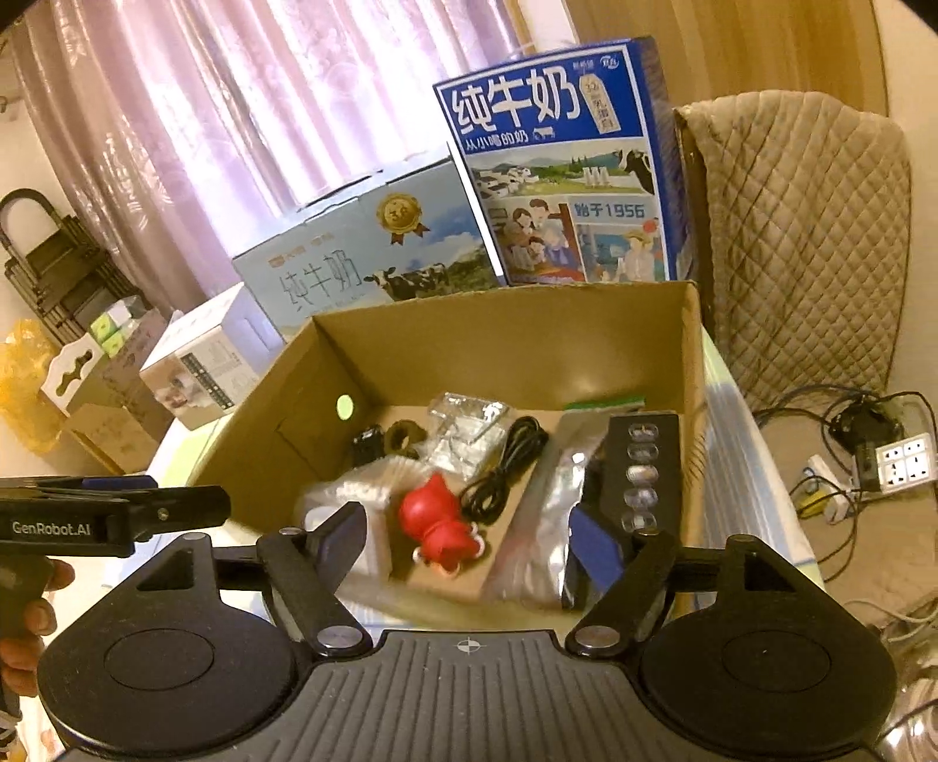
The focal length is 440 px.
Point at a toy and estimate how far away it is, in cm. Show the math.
Position in the image: (428, 514)
Opposite edges: (410, 492), (460, 564)
Apparent size = sqrt((460 - 410)**2 + (564 - 492)**2) = 88 px
Physical size ~ 6.5 cm
Depth = focal length * physical size / apparent size = 440 * 6.5 / 88 = 32.5 cm
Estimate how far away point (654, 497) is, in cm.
21.1
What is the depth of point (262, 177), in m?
1.206
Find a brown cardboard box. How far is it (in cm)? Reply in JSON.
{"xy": [539, 350], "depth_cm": 33.5}
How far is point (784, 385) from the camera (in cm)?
58.7
